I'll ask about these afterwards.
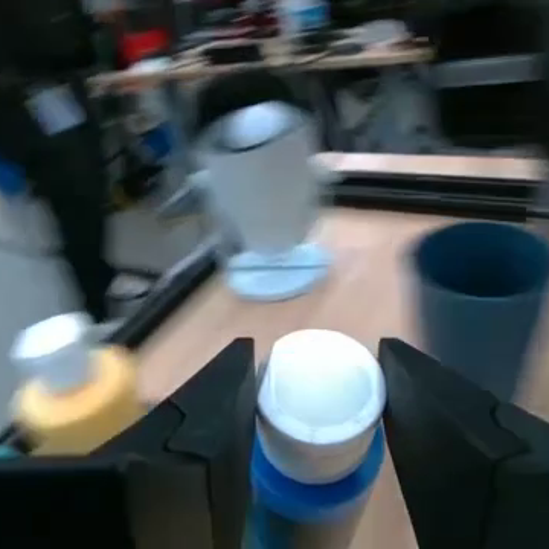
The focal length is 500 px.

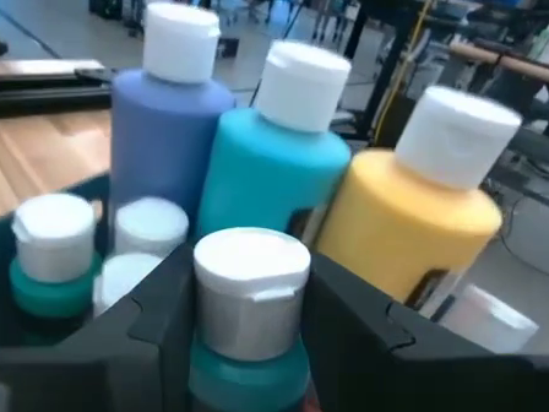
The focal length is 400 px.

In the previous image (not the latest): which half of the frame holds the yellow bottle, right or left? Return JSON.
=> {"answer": "left"}
